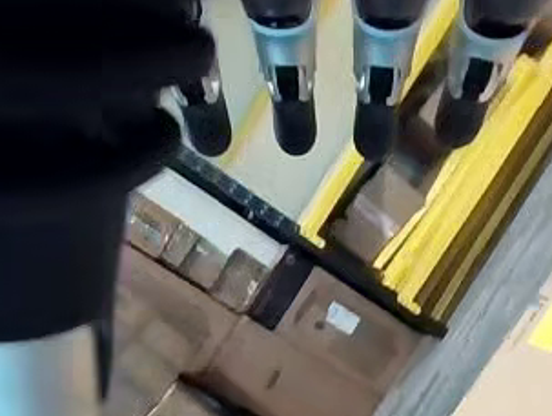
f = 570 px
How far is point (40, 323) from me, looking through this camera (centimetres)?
8.9
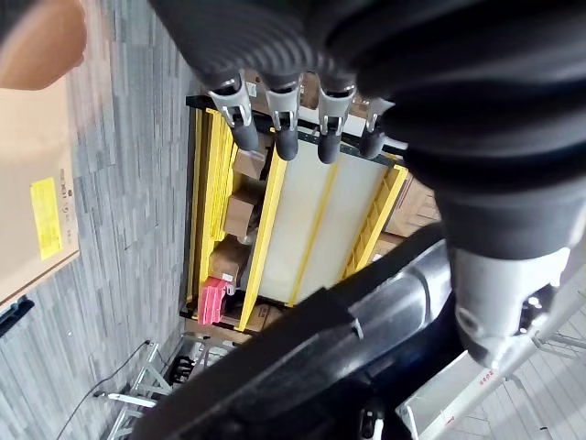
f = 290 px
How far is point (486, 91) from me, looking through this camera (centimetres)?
5.4
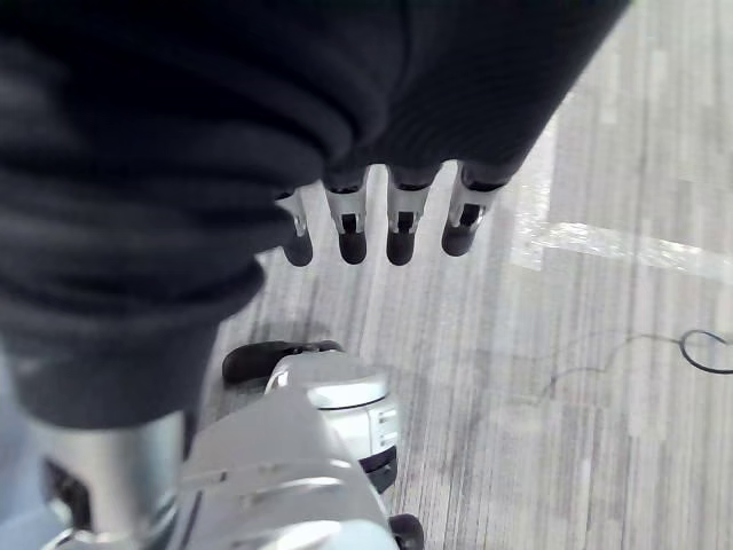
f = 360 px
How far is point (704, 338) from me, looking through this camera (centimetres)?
62.5
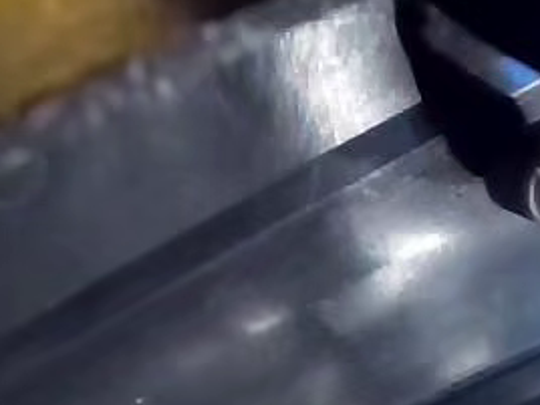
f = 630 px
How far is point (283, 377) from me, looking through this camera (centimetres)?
13.8
